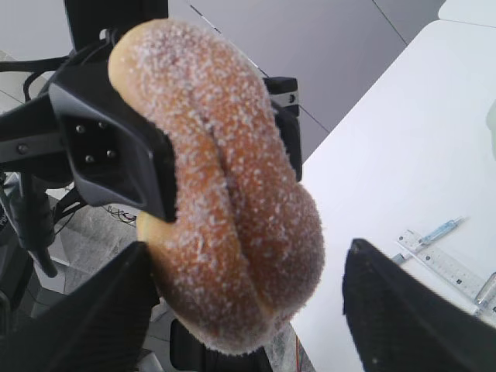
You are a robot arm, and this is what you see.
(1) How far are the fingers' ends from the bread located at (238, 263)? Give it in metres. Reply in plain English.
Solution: The bread located at (238, 263) sits 0.019 m from the gripper's fingertips.
